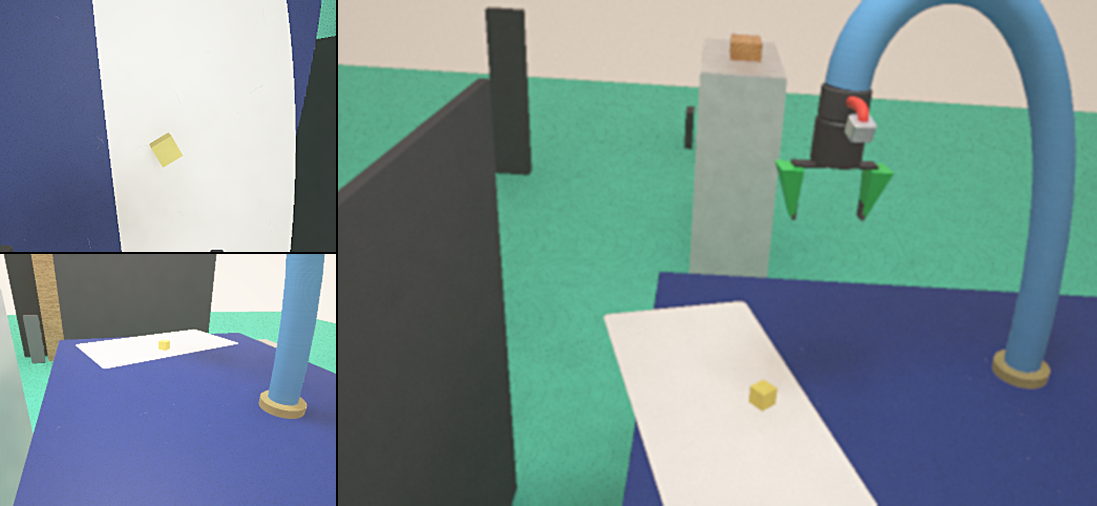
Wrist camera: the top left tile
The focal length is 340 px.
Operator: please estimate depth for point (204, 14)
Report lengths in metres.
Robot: 0.445 m.
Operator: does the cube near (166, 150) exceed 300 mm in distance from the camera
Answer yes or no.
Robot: Yes.
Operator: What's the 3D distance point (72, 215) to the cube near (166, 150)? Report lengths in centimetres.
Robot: 16.5 cm.
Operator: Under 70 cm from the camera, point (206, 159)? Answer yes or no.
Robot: Yes.
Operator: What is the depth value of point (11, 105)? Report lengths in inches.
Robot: 16.8 in.
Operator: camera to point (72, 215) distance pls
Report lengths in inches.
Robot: 18.0 in.
